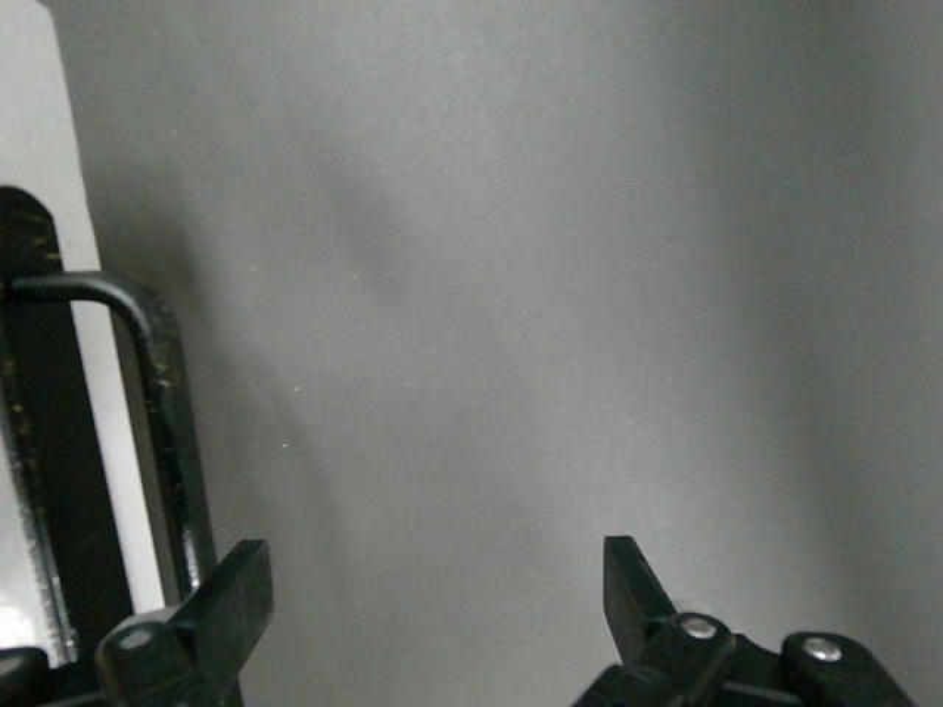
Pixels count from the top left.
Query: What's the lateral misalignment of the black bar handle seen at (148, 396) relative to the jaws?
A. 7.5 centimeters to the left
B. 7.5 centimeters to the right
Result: A. 7.5 centimeters to the left
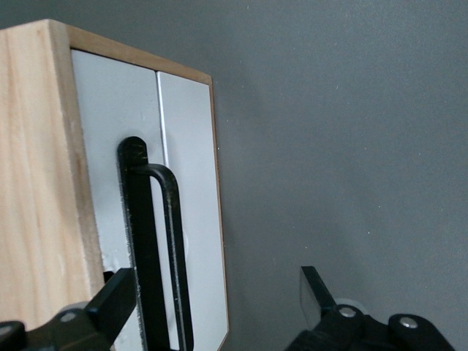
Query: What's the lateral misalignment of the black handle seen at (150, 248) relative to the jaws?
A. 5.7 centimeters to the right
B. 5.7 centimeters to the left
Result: B. 5.7 centimeters to the left
